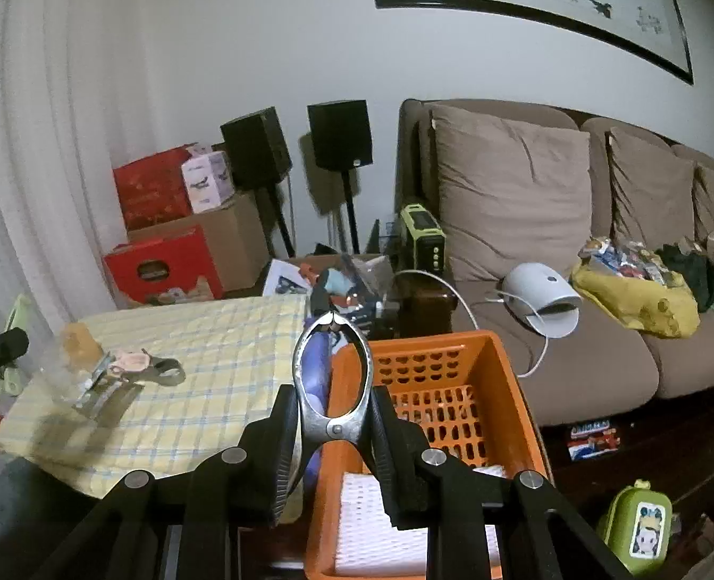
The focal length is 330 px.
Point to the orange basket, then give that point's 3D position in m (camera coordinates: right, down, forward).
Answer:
(452, 382), at (0.152, 0.143, 0.486)

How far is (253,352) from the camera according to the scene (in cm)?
44.0

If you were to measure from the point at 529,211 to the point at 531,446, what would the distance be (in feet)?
2.41

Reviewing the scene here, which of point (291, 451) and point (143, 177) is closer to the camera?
point (291, 451)

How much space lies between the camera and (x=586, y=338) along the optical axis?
62.8 centimetres

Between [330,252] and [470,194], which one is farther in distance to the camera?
[330,252]

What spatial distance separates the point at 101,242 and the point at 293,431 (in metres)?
0.98

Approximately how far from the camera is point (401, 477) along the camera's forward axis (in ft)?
0.24

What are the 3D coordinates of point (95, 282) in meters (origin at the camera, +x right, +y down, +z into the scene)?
(-0.685, -0.033, 0.664)

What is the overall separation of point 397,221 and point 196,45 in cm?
102.1

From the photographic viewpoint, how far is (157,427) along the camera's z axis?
324mm

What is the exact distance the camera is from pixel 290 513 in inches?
9.86

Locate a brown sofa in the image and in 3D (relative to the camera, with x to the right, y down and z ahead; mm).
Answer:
(580,329), at (540, 85, 651)

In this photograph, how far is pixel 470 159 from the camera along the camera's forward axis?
843mm

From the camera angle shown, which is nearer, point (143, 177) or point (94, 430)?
point (94, 430)

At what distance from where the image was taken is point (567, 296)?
613 millimetres

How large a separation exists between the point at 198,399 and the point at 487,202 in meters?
0.83

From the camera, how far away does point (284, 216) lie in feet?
4.08

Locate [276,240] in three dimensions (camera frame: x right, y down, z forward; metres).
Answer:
(-0.317, -0.199, 1.267)
